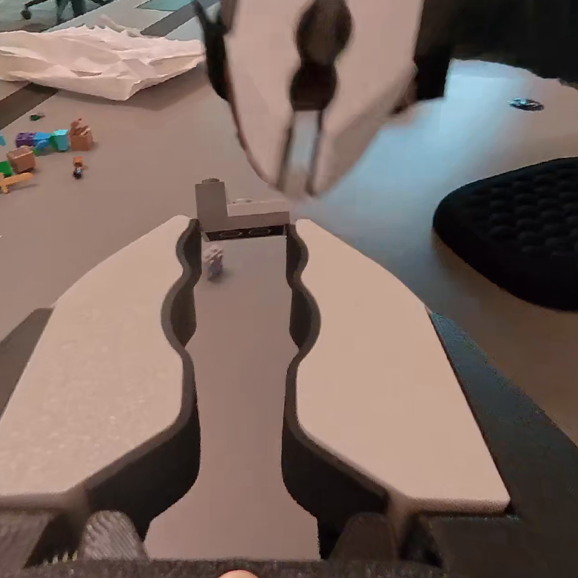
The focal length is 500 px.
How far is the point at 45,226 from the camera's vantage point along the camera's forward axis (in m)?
0.343

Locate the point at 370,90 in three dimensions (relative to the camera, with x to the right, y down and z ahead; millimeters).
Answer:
(26, -66, 164)

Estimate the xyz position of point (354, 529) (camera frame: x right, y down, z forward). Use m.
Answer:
(0.007, 0.028, 0.062)

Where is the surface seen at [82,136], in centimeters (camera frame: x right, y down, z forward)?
(-18.5, -13.7, 42.1)

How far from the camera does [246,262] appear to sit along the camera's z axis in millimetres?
326

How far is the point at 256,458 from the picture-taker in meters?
0.226

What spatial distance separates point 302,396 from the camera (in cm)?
7.8

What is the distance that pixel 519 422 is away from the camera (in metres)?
0.078

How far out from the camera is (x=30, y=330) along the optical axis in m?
0.085

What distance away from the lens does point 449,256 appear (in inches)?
13.50

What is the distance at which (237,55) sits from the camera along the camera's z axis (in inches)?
6.52

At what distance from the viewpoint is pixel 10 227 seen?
339mm
